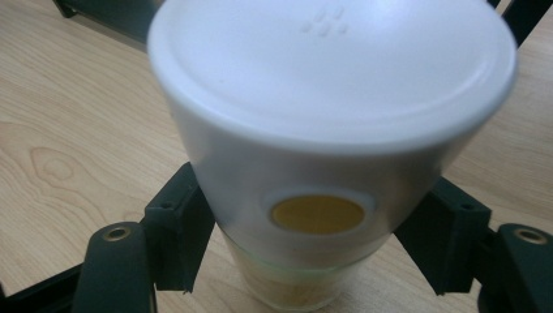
larger camera distance the spot at pixel (x=540, y=180) or the spot at pixel (x=91, y=132): the spot at pixel (x=91, y=132)
farther from viewpoint the spot at pixel (x=138, y=232) vs the spot at pixel (x=95, y=80): the spot at pixel (x=95, y=80)
camera range to the spot at pixel (x=164, y=222): 6.8 cm
the spot at pixel (x=89, y=127) camera distance: 20.1 cm
the spot at pixel (x=46, y=144) range from camera: 19.3 cm
estimated 3D distance, the spot at pixel (x=89, y=127) to the spot at pixel (x=138, y=232): 17.5 cm
